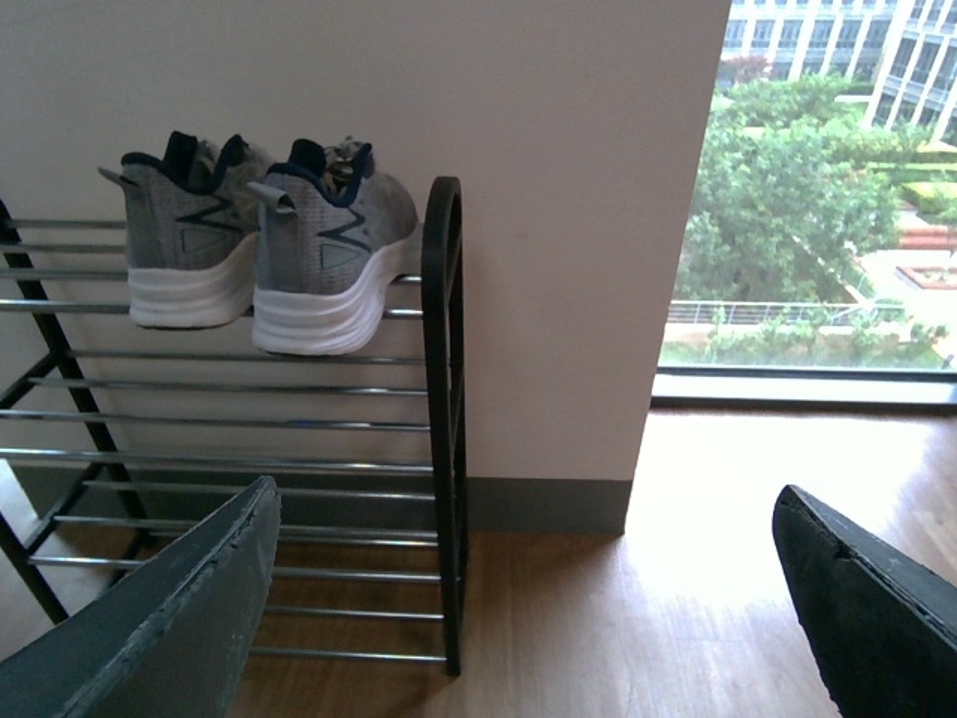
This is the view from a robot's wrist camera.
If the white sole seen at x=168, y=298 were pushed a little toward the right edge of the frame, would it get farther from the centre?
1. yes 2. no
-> 2.
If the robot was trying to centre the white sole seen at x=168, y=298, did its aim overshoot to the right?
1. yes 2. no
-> 1.
